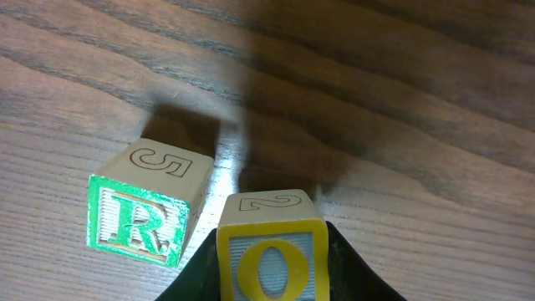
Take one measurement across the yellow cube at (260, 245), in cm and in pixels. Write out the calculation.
Real size ~ 3.2 cm
Edge pixels: (217, 246), (328, 244)
Apparent size = sqrt((328 - 217)**2 + (246 - 244)**2) = 111 px
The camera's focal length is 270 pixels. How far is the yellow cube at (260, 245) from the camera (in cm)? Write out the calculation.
Distance from the camera = focal length * real size / apparent size = 270 * 3.2 / 111 = 7.8 cm
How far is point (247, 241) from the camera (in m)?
0.078
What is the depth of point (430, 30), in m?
0.084
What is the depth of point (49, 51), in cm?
9.2
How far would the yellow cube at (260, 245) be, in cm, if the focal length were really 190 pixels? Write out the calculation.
Distance from the camera = focal length * real size / apparent size = 190 * 3.2 / 111 = 5.5 cm
